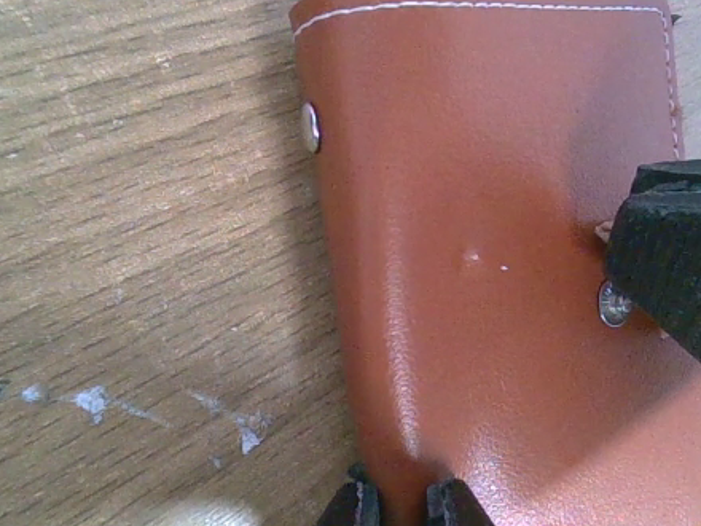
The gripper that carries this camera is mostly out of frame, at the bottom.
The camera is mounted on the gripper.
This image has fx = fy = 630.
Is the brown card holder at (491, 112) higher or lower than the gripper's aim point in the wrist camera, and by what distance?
Nudge it 2.3 inches up.
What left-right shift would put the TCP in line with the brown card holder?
0.5 inches to the right, more or less.
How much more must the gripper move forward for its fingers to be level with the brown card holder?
Roughly 0.8 inches.
